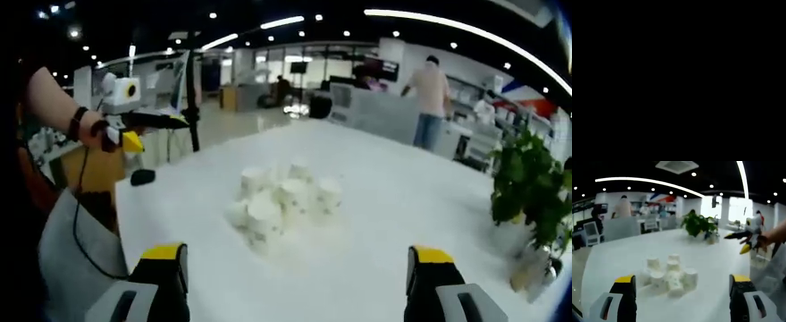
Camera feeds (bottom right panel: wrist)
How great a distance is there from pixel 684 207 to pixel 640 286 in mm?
7194

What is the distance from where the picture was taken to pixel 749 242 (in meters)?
0.24

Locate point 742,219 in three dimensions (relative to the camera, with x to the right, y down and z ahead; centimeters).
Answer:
(388.6, -135.1, 398.0)

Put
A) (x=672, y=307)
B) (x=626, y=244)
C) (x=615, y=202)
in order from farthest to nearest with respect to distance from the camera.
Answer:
(x=615, y=202) → (x=626, y=244) → (x=672, y=307)

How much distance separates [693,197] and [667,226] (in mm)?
4470

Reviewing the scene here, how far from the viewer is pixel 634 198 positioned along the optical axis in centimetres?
406.1

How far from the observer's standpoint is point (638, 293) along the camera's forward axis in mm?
256

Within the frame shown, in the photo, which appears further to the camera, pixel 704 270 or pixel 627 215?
pixel 627 215

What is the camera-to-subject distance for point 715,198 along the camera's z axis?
1.94m

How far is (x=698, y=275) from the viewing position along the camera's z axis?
383 mm

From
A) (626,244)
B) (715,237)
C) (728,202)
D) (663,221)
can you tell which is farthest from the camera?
(728,202)

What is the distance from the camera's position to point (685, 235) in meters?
1.13

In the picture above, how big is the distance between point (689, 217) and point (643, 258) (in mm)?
563

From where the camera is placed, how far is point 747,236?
0.30 metres

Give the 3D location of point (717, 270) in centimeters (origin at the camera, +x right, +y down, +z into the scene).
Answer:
(21.8, 16.2, 42.2)

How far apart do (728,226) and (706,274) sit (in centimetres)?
337.9

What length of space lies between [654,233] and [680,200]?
19.368 ft

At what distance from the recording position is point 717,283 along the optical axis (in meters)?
0.33

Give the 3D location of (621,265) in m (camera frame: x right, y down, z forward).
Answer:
(-0.344, 0.144, 0.400)

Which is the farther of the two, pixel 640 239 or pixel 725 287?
pixel 640 239

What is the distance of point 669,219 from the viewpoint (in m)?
3.12

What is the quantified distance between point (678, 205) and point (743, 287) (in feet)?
22.02

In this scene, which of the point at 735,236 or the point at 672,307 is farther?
the point at 735,236
